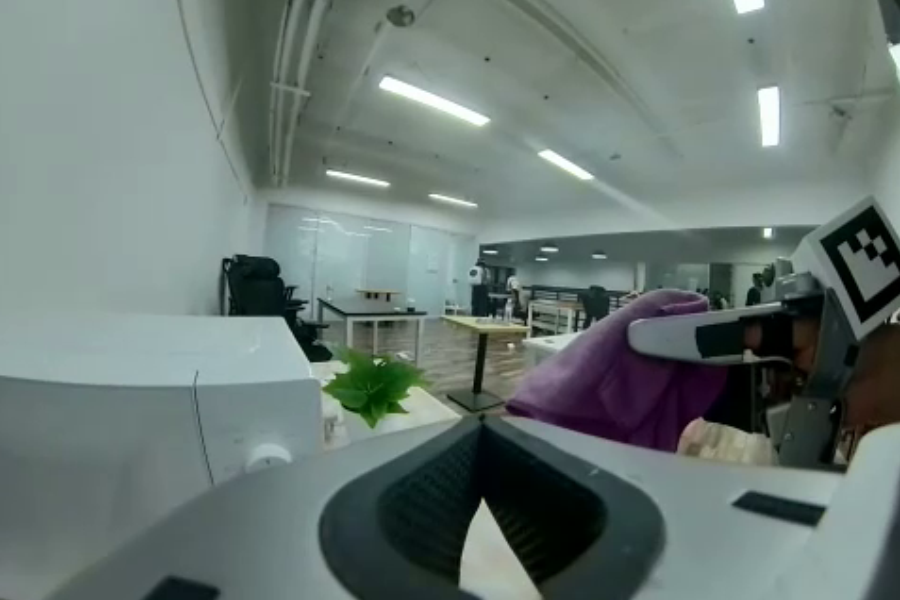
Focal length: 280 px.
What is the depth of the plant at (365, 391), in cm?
48.3
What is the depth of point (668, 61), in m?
2.119
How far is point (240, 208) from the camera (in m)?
3.240
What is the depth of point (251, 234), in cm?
442.1
